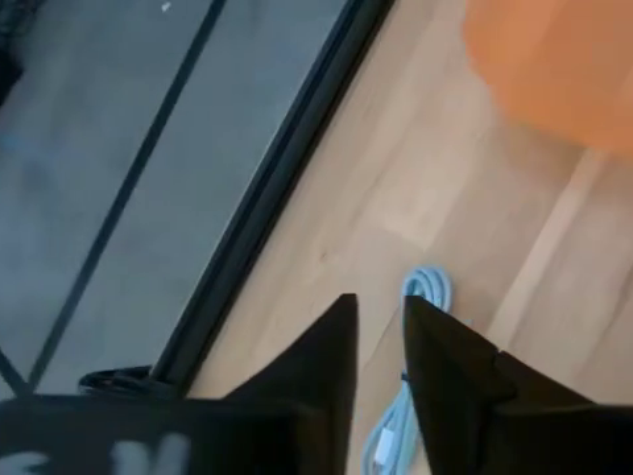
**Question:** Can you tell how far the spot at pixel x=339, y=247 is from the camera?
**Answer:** approximately 25.7 cm

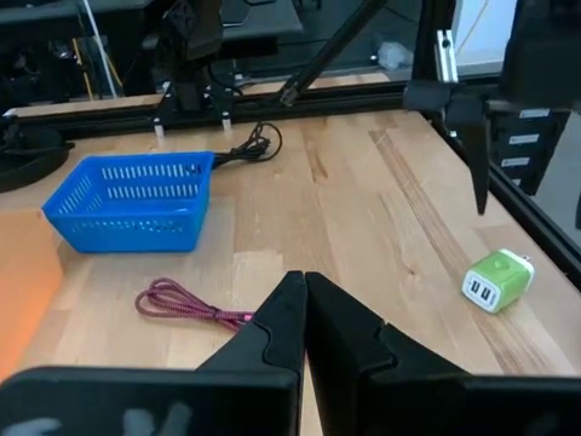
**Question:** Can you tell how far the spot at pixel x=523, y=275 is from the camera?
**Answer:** approximately 31.2 cm

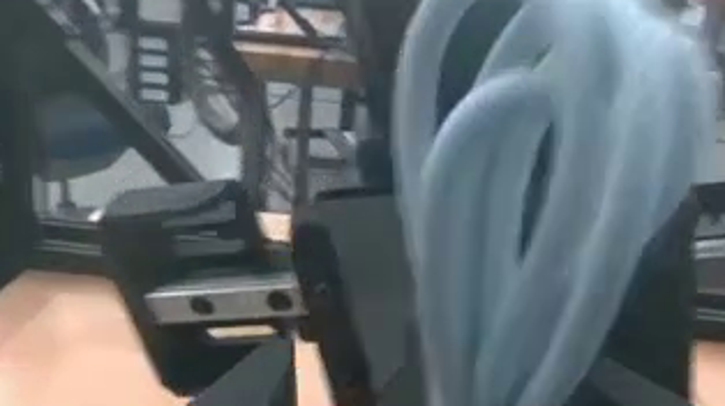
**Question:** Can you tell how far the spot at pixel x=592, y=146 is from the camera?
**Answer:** approximately 7.5 cm

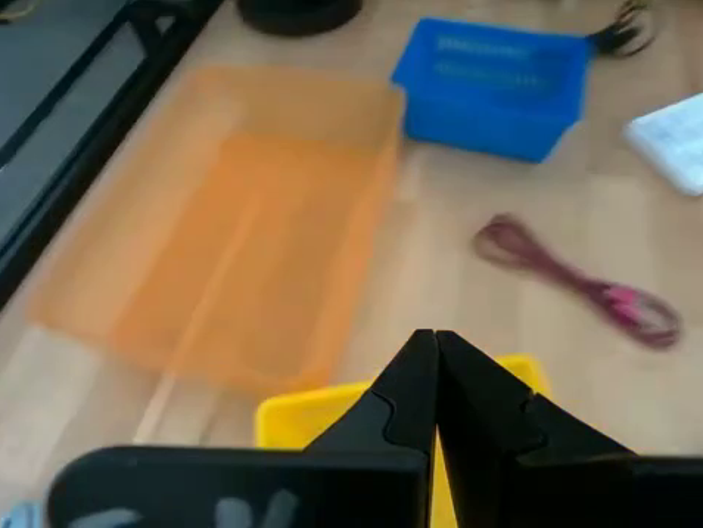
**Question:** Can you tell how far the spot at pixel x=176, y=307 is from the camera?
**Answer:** approximately 35.8 cm

